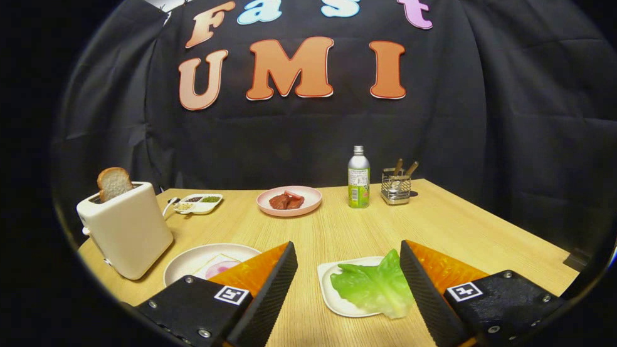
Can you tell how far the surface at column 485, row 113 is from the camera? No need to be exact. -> It's roughly 26 in from the lens.
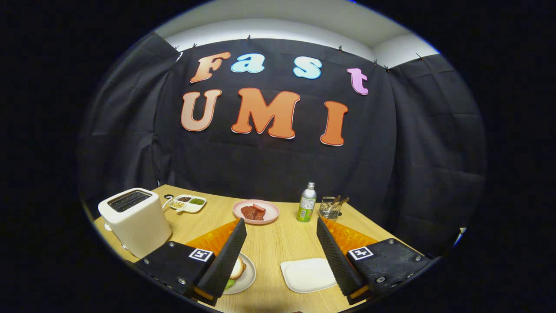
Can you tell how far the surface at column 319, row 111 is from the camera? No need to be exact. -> It's roughly 31 in from the lens.
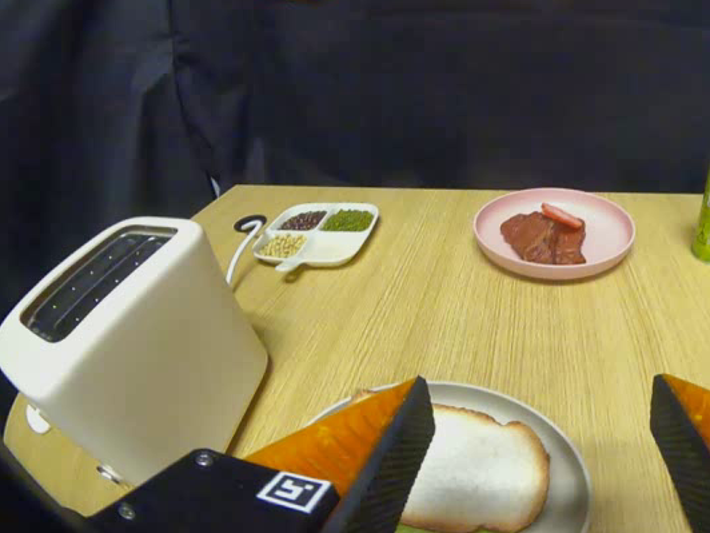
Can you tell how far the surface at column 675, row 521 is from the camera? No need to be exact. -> It's roughly 7 in from the lens.
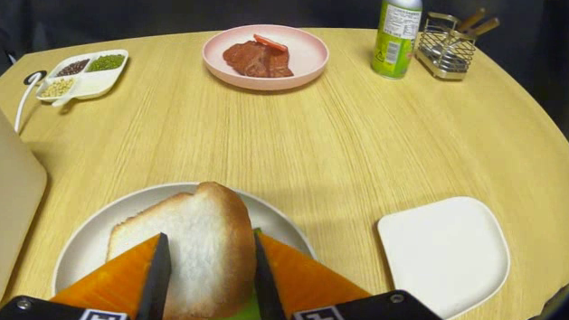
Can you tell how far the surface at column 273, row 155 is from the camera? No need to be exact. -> It's roughly 13 in from the lens.
